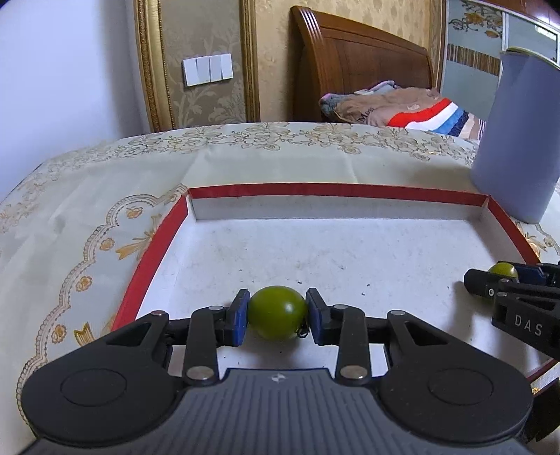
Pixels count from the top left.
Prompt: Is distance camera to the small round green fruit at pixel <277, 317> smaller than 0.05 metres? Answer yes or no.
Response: no

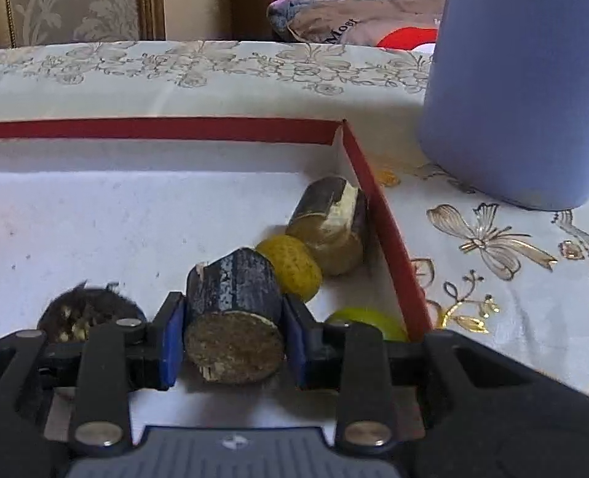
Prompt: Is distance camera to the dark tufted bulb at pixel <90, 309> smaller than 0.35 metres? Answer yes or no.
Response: yes

